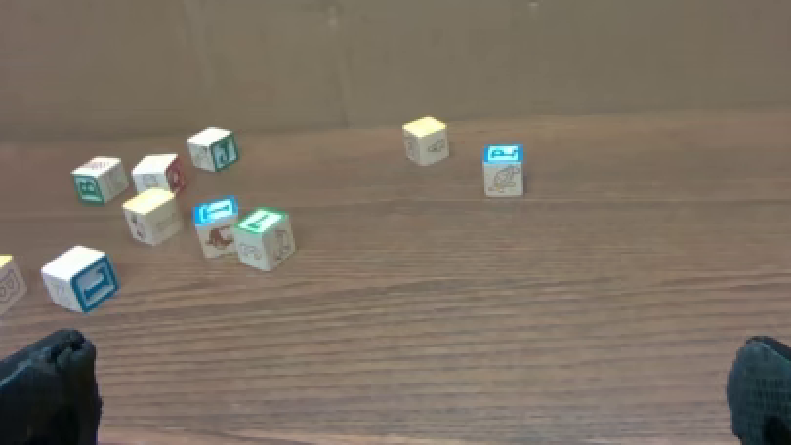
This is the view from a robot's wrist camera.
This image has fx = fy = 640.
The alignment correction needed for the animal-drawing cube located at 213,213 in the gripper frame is 157 millimeters to the left and 171 millimeters down.
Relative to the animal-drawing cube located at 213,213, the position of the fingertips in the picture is lower.
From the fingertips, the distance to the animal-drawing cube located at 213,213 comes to 394 millimeters.
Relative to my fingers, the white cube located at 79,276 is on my left.
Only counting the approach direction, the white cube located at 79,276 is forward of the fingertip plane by 262 millimeters.
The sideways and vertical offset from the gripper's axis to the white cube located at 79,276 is 230 millimeters to the left and 184 millimeters down.
